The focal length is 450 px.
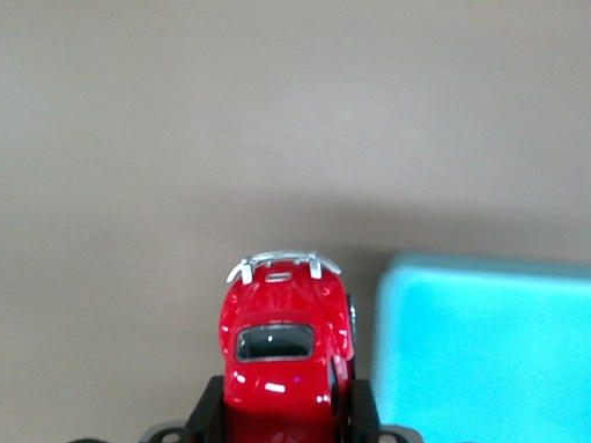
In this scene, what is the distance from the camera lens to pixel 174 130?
12.76 inches

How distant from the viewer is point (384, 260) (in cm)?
30.9

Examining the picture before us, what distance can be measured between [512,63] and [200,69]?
208 millimetres

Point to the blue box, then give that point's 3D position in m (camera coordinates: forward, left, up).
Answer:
[527,379], at (0.299, -0.164, -0.112)

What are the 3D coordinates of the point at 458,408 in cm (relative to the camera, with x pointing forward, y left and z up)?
(30.9, -11.8, -13.5)

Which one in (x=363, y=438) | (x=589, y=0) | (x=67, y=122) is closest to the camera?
(x=363, y=438)

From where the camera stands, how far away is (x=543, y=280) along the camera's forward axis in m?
0.271

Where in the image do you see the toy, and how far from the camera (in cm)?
(286, 362), 13.0 cm

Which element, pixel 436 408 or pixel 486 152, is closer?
pixel 486 152

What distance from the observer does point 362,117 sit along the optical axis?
302mm

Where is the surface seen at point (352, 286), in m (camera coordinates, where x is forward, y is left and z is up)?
(0.314, -0.040, -0.046)

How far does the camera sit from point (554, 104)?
0.281 meters

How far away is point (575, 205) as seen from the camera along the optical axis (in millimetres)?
284

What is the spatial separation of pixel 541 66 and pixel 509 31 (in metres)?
0.030

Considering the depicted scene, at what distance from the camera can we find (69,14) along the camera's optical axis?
0.328 meters

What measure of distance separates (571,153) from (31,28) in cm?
38.2

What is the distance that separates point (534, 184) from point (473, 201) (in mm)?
41

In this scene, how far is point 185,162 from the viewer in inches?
12.80

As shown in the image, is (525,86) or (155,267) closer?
(525,86)
